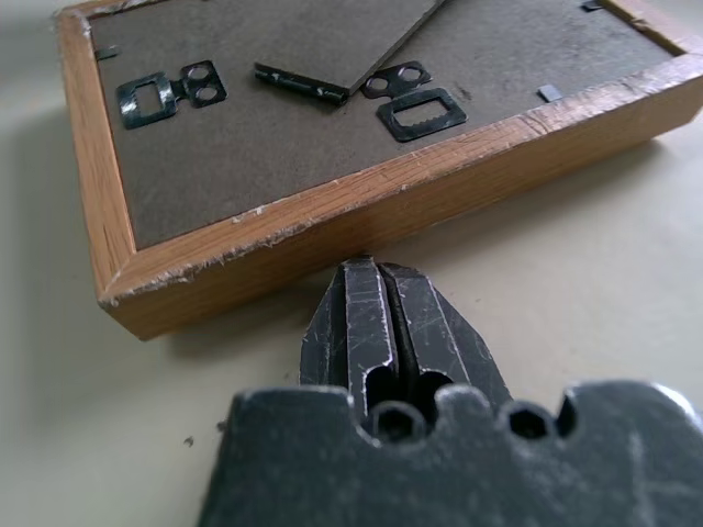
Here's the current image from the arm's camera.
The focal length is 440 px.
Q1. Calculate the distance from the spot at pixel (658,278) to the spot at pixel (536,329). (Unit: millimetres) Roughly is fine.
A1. 38

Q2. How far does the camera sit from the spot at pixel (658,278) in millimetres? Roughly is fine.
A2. 112

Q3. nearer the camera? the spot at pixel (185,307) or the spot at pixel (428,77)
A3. spot at pixel (185,307)

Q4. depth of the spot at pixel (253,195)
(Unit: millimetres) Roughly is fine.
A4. 106

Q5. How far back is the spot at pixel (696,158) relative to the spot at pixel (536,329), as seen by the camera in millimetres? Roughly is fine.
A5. 31

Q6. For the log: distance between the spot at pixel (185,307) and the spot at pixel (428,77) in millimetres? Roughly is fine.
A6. 94

